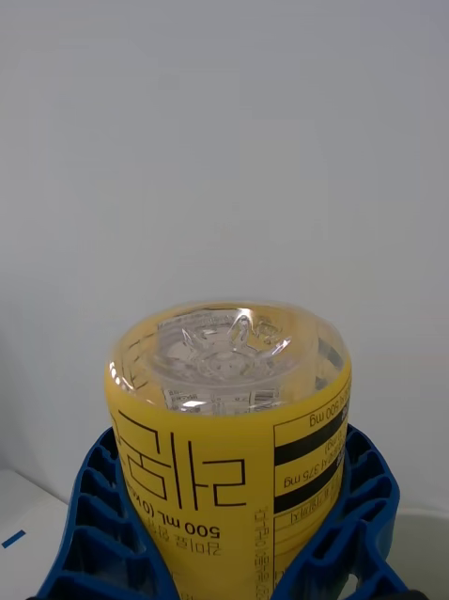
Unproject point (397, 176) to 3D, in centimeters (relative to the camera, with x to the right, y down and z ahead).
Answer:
(12.2, -8.7, 25.7)

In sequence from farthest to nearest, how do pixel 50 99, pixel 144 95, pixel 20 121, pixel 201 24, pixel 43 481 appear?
pixel 43 481, pixel 20 121, pixel 50 99, pixel 144 95, pixel 201 24

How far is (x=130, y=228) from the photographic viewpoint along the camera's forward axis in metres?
0.426

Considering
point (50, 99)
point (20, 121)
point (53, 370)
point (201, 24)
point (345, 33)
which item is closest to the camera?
point (345, 33)

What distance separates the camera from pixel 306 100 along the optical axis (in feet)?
0.929

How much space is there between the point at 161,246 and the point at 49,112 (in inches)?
8.60

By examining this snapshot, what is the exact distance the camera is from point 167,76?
0.349 m

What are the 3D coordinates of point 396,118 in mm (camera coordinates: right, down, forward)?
(118, -124, 251)

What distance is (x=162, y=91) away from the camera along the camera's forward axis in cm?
35.7

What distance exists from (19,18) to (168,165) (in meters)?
0.261

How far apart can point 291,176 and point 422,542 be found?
30.3 cm

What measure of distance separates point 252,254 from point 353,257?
0.093 m

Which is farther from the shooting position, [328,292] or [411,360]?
[328,292]

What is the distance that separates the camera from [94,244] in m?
0.463

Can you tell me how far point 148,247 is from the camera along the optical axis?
419 millimetres

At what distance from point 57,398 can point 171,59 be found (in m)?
0.540

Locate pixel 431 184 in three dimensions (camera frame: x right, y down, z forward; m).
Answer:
(0.140, -0.078, 0.247)

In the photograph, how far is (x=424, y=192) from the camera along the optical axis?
25.0cm

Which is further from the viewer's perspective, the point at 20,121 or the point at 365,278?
the point at 20,121

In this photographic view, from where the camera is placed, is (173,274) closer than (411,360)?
No

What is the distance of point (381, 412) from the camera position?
0.298 metres

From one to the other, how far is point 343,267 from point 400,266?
0.042 meters

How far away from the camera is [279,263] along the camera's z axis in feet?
1.069
